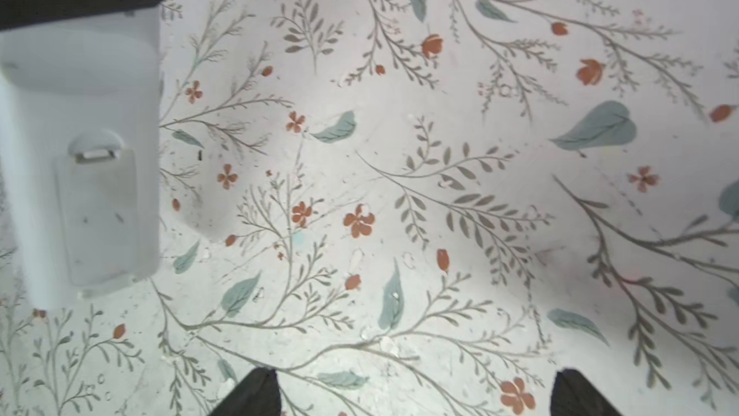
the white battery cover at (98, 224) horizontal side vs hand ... left
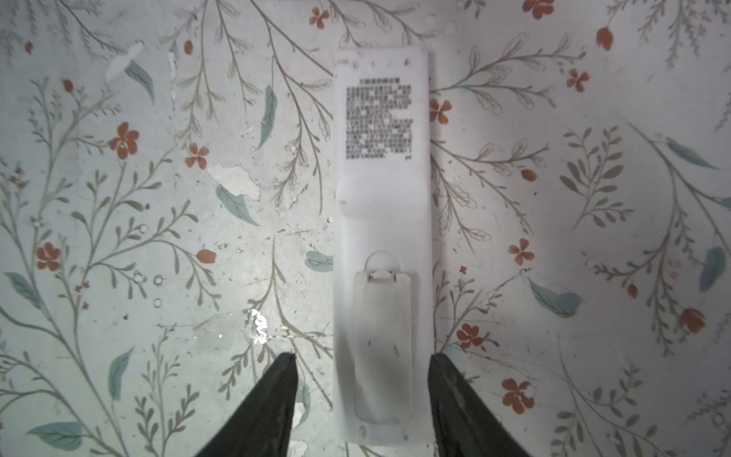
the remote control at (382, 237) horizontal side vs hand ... right
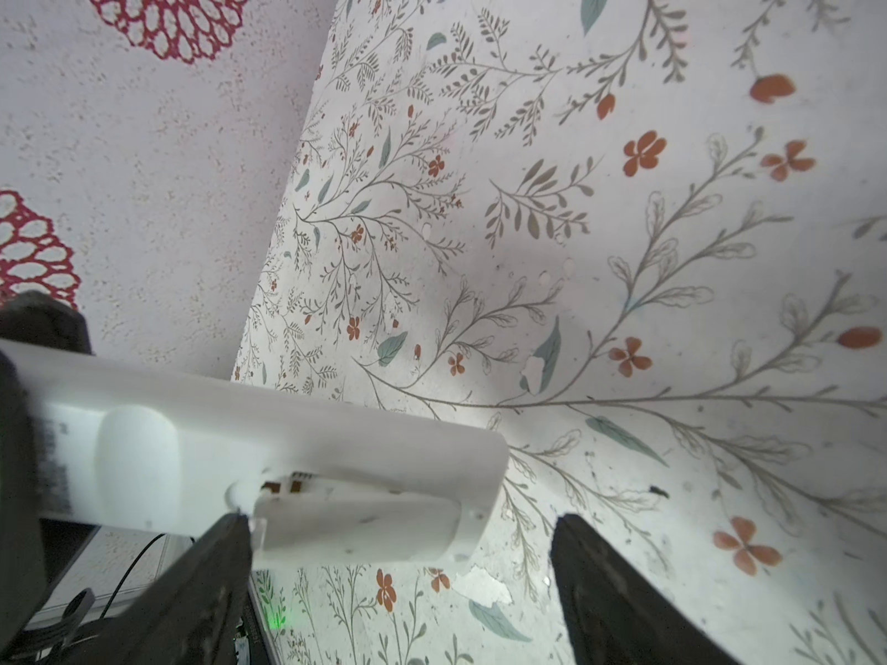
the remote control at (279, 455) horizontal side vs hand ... left
